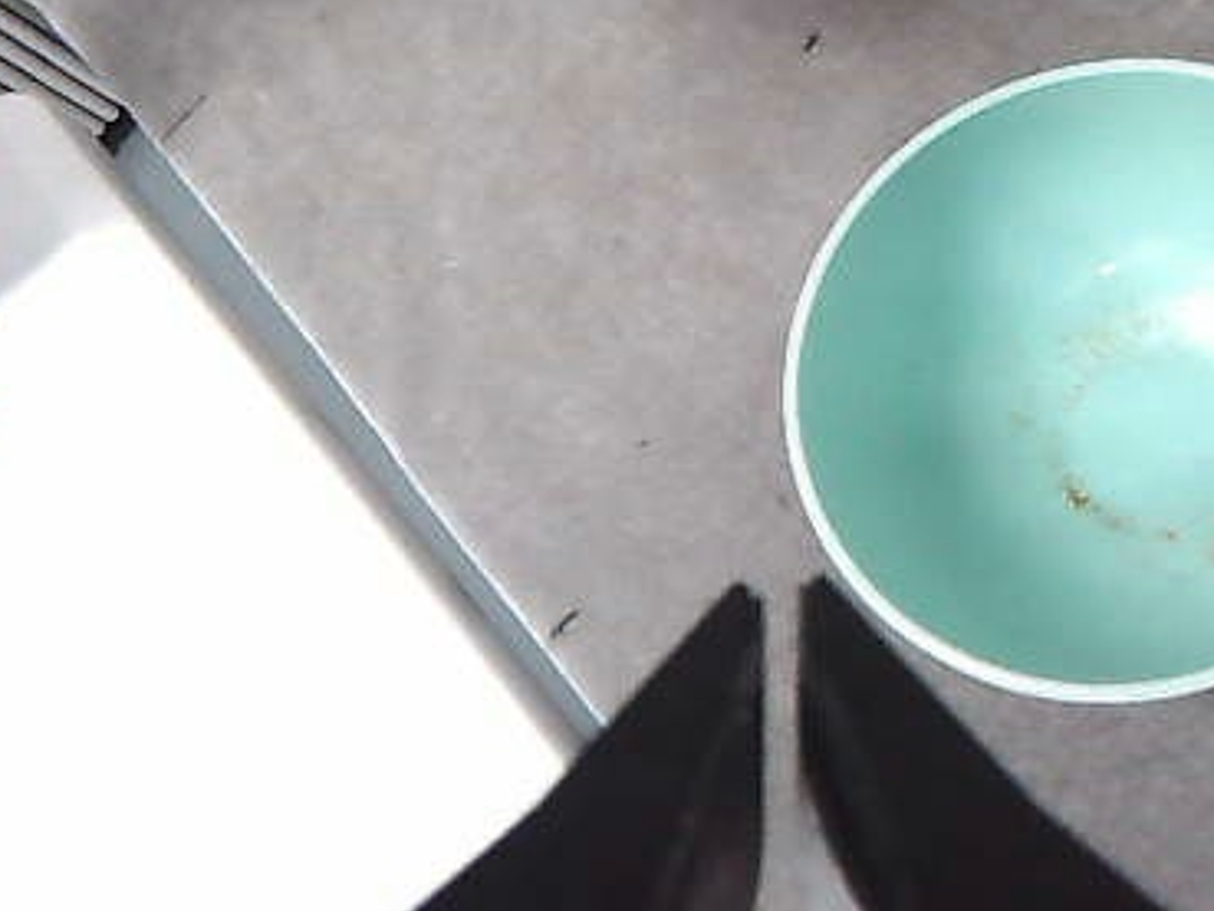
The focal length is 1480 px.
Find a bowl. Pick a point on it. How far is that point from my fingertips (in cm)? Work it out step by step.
Where the fingertips would meet: pixel (785, 631), depth ≈ 12.3 cm
Bowl: pixel (1130, 353), depth ≈ 31.6 cm
Forward = object depth - fingertip depth = 31.6 - 12.3 = 19.3 cm
Right of the fingertips ≈ 7.5 cm
Down from the fingertips ≈ -1.3 cm
Straight-line distance = sqrt(forward^2 + right^2 + down^2) = sqrt(19.3^2 + 7.5^2 + (-1.3)^2) = 20.7 cm
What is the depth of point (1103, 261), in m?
0.314
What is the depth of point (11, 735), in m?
0.395
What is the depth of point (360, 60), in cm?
44.4
